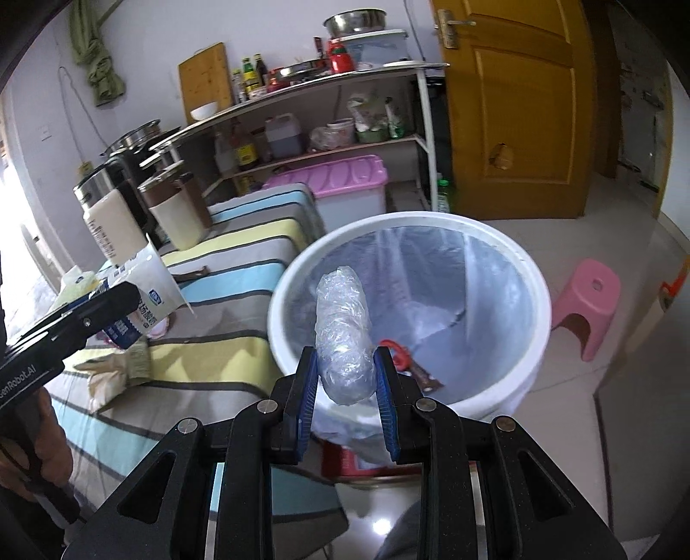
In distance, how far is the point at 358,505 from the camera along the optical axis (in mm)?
456

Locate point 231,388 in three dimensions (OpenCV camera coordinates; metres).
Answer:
(-0.086, 0.077, 0.182)

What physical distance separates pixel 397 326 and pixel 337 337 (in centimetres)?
25.7

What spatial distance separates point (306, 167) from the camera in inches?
45.34

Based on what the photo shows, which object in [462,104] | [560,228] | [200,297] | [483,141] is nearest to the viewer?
[200,297]

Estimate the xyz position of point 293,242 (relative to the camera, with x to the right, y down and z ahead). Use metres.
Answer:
(-0.065, -0.062, 0.339)

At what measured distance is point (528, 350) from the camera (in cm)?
14.3

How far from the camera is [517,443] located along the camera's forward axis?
55mm

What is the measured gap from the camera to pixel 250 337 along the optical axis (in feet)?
0.717

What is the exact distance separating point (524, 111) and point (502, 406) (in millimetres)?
1203

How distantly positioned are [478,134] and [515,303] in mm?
992

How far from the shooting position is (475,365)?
256 mm

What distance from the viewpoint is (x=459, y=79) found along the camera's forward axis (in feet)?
2.295

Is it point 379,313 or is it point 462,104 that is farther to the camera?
point 462,104

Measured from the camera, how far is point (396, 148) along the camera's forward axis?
1.179 metres

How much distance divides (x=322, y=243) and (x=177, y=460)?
25.6 cm

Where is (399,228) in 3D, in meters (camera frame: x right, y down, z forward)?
(0.067, -0.073, 0.304)

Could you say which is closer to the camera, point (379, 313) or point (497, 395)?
point (497, 395)

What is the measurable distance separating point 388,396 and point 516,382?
0.102 meters

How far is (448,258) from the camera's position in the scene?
0.984ft

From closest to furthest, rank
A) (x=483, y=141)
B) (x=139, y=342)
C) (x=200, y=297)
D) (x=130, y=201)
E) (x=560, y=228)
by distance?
(x=139, y=342) → (x=200, y=297) → (x=130, y=201) → (x=483, y=141) → (x=560, y=228)

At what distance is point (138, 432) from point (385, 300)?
1.062ft

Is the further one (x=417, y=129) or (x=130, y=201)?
(x=417, y=129)
